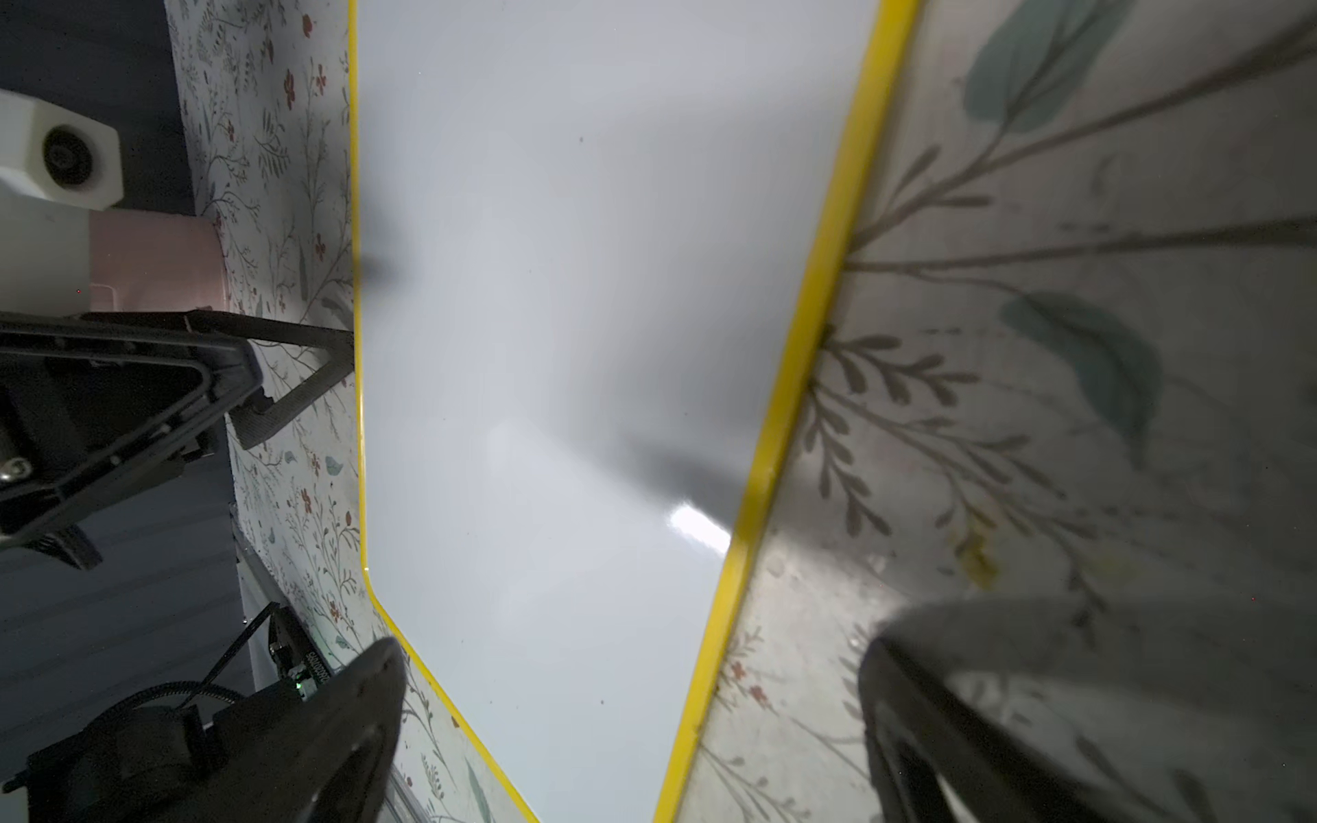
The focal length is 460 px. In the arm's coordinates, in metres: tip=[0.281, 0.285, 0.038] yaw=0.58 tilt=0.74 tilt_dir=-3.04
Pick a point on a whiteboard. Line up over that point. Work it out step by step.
Whiteboard: pixel (597, 149)
Where the gripper would land: (714, 602)
Gap right in the image: about -0.035 m
Gap up in the image: about 0.108 m
Image right, in the arm's axes = (cos(yaw), sin(yaw)) = (cos(0.58), sin(0.58)) = (0.836, 0.548)
Image up, in the arm's axes = (-sin(yaw), cos(yaw)) = (-0.548, 0.836)
Move = gap right * image right + gap up * image up = -0.035 * (0.836, 0.548) + 0.108 * (-0.548, 0.836) = (-0.088, 0.071) m
Target = tip + move = (0.281, 0.285) + (-0.088, 0.071) = (0.193, 0.356) m
Distance to move = sqrt((-0.088)^2 + 0.071^2) = 0.113 m
Already lined up (within 0.02 m)? 0.113 >= 0.02, so no
